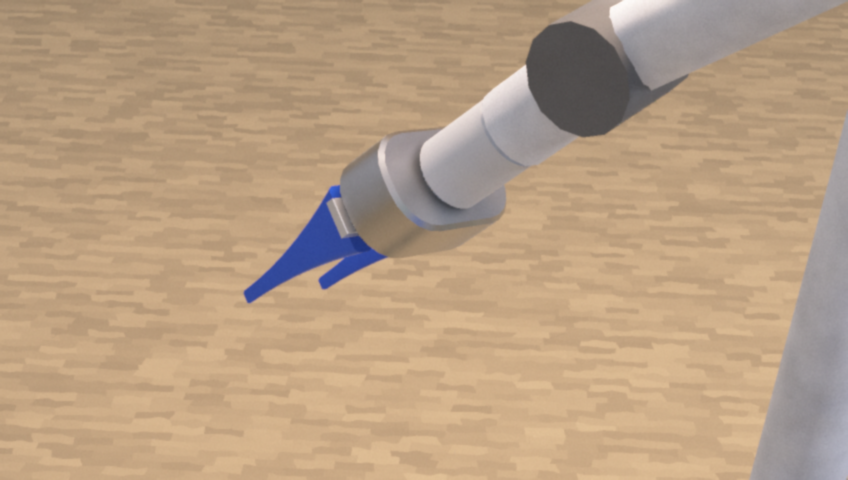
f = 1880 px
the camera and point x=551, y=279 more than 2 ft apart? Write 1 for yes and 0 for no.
1

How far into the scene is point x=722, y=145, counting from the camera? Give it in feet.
5.6 ft, roughly.

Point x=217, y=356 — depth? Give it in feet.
Maybe 4.5 ft.

